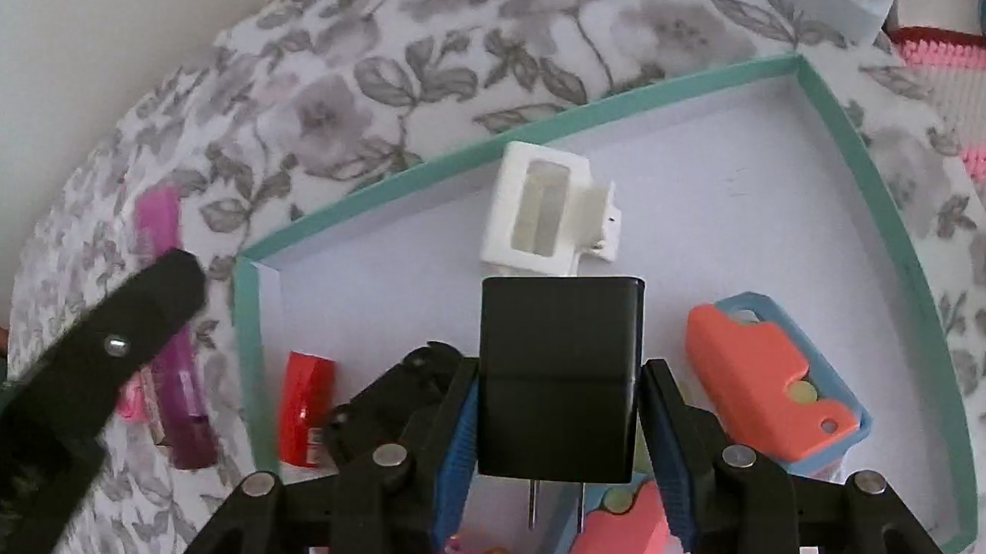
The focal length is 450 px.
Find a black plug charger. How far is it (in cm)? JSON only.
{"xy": [560, 342], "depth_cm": 10.6}
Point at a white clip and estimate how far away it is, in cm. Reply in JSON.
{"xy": [552, 215], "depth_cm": 17.2}
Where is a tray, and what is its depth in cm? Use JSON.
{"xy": [724, 166], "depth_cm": 19.0}
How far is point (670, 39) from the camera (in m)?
0.218
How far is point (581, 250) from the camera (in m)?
0.169
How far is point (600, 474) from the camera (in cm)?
9.7
